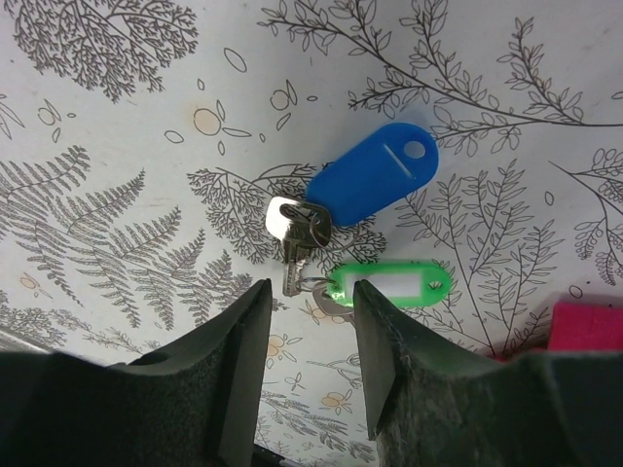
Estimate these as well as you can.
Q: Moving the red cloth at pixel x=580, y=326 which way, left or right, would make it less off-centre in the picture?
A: Left.
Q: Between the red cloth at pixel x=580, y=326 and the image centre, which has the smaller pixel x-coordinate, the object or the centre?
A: The centre.
